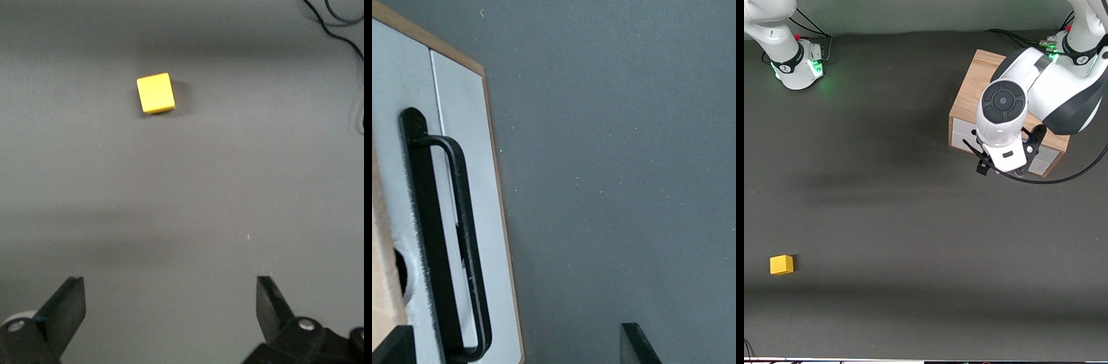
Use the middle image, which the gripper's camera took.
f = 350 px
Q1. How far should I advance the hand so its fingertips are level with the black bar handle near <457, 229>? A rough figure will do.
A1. approx. 0.09 m

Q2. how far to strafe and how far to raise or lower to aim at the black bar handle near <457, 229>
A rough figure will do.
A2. left: 0.05 m and up: 0.04 m

